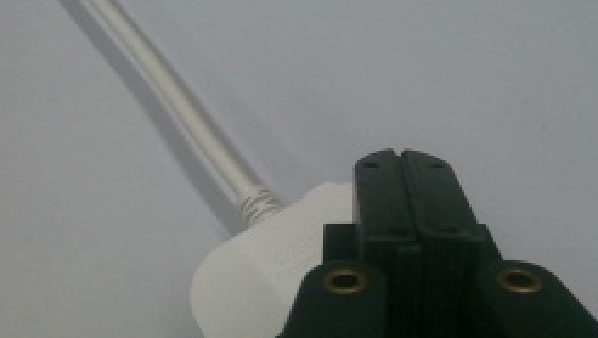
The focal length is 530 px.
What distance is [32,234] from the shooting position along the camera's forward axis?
0.197 meters

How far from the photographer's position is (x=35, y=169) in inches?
8.33

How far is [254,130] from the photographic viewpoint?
21.8 cm

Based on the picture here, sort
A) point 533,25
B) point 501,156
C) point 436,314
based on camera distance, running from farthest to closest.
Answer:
1. point 533,25
2. point 501,156
3. point 436,314

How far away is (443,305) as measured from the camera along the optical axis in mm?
76

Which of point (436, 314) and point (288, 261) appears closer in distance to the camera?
point (436, 314)

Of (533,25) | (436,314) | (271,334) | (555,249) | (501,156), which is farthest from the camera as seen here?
(533,25)

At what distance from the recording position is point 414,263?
0.075m

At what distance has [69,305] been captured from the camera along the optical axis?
18.4 cm

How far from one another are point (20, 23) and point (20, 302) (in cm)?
13.5

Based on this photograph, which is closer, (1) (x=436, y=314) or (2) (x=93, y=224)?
(1) (x=436, y=314)

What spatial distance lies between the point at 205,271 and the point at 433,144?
10.8cm

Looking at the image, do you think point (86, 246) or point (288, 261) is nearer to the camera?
point (288, 261)

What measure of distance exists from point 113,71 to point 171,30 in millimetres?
33

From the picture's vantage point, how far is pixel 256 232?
161 mm

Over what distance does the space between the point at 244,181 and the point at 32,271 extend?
80 mm

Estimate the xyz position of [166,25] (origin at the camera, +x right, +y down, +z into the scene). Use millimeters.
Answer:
(-61, -67, 249)

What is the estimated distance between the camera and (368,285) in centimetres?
7.0

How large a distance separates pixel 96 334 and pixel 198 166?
0.069 m

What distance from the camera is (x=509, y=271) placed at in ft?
0.233

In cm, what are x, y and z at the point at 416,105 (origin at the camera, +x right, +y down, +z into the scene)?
(5.1, -2.7, 22.4)

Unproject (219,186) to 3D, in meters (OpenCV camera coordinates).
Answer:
(-0.030, 0.006, 0.206)

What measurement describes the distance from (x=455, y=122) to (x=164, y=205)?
0.122 m
